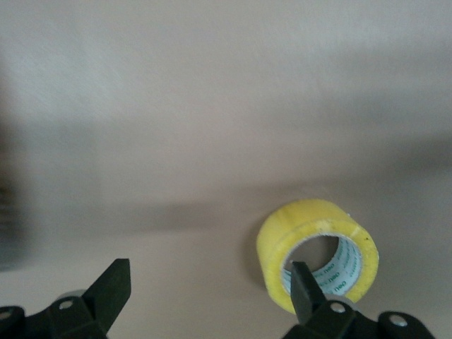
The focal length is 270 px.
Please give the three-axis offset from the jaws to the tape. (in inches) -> The TCP reaches the tape after a tool-frame translation of 3.0 inches right, 0.4 inches up and 3.4 inches forward.
